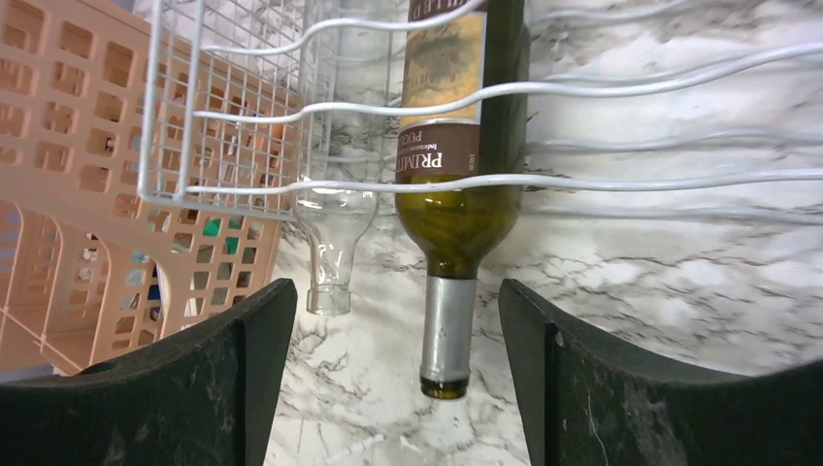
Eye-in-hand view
Measure the gap from the fingertips to the bottle located at (467, 55). [cm] Round it.
=> About 13 cm.
